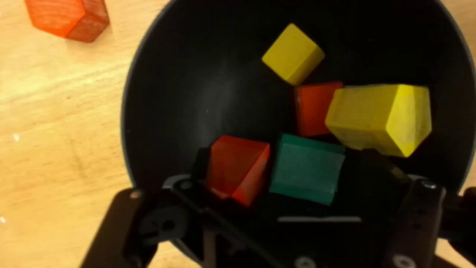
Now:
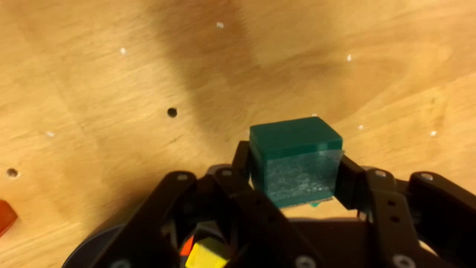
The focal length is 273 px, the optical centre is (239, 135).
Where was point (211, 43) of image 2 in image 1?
out of view
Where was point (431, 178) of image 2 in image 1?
on the gripper
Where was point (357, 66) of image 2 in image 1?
out of view
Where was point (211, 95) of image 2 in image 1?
out of view
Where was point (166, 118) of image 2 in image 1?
out of view
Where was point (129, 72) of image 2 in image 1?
out of view
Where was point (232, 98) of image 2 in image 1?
out of view
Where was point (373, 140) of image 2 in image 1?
out of view
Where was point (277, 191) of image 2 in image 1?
moved
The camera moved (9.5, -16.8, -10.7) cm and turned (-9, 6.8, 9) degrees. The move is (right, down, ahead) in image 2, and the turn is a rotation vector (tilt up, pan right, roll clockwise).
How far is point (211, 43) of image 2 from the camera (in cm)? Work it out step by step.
Same point in image 1: out of view, so can't triangulate
Estimated depth ~ 23.2 cm
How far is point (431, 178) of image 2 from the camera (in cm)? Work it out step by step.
Same point in image 1: it moves with the camera, so can't triangulate
Estimated depth ~ 11.8 cm
